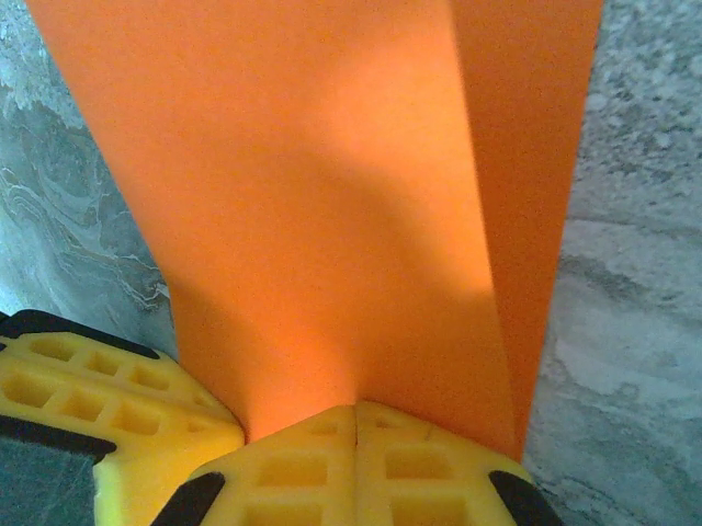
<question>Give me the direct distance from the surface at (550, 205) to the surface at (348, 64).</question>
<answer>4cm</answer>
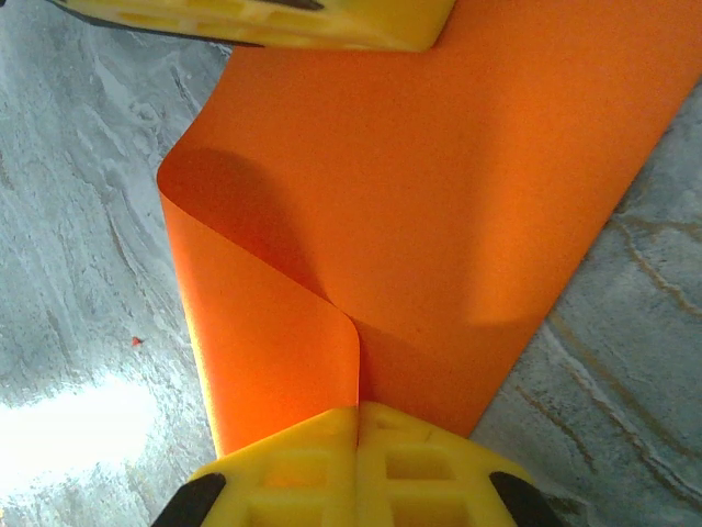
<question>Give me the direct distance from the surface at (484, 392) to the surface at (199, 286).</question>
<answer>8cm</answer>
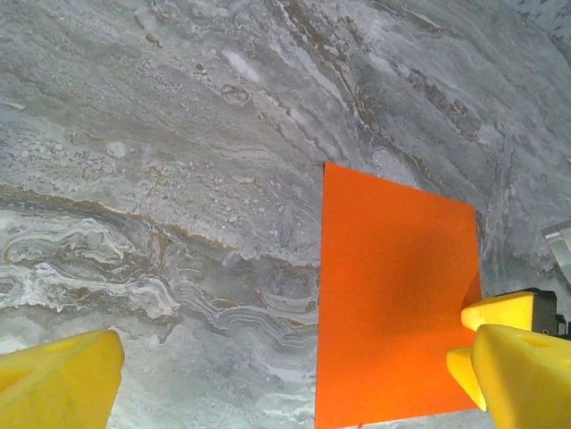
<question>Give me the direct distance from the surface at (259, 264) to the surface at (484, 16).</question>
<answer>48cm</answer>
